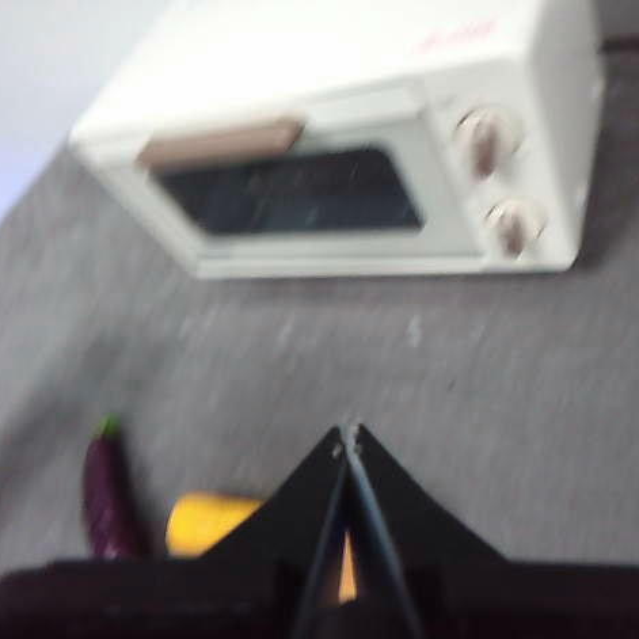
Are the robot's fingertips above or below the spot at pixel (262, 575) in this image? Above
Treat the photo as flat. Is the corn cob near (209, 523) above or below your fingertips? Below
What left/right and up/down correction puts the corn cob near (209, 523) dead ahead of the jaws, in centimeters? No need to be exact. Left 10 centimeters, down 21 centimeters
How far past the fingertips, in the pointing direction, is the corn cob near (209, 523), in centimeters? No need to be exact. 23 centimeters
